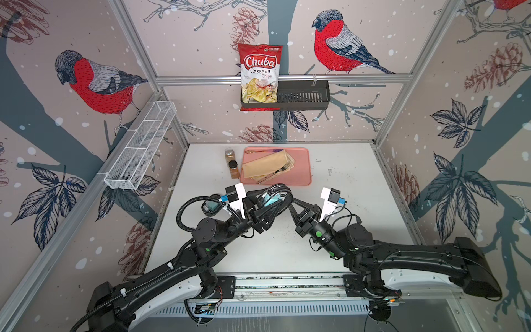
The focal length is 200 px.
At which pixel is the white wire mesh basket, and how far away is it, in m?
(144, 140), 0.814 m
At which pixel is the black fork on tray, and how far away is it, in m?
(285, 166), 1.096 m
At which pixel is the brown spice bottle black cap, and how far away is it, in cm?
(234, 170), 101.0 cm
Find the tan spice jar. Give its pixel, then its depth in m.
(230, 155), 1.056 m
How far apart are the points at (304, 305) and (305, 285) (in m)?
0.065
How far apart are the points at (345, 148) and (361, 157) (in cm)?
11.0
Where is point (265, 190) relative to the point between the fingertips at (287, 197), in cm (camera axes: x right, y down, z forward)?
-6.3, -2.0, 0.8
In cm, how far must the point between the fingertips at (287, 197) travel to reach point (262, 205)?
8.1
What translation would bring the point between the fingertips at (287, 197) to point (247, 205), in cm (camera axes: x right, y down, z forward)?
-10.9, 1.6, -2.2
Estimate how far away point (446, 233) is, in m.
0.784
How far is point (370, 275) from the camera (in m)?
0.667
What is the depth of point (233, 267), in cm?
81.1
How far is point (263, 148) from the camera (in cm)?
123.9
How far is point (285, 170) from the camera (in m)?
1.083
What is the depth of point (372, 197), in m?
0.992
